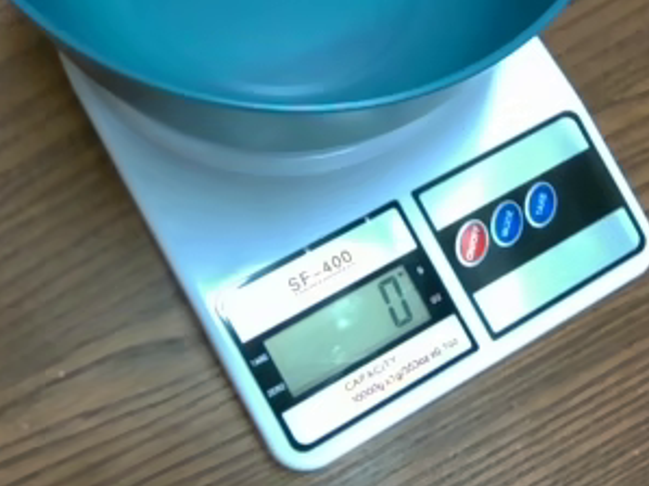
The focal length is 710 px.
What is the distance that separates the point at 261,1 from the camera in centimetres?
23.0

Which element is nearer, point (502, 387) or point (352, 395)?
point (352, 395)

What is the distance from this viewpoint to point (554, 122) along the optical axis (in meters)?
0.247

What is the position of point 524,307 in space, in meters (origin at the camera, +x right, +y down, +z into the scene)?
(0.066, 0.021, 0.233)

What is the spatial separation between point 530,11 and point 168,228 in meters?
0.122

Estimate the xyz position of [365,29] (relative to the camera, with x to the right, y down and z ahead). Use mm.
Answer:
(13, -68, 231)

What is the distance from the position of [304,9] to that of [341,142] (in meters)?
0.063

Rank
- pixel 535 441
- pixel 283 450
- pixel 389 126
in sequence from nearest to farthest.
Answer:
pixel 389 126 < pixel 283 450 < pixel 535 441

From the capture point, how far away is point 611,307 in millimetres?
253

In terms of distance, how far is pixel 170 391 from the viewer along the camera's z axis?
0.228m

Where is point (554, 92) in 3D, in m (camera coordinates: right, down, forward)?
(0.081, -0.053, 0.250)

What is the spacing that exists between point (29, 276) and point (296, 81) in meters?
0.109

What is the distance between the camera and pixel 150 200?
0.737 ft

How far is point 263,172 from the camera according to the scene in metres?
0.228

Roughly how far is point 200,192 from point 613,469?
0.167 m

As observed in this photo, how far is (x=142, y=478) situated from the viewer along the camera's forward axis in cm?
22.0

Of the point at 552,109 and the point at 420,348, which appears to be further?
the point at 552,109

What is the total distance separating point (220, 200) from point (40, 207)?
2.59 inches

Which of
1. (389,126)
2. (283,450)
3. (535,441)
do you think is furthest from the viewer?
(535,441)

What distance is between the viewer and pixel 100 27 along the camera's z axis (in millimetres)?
209

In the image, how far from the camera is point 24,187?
24.3 cm

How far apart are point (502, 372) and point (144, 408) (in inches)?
4.78
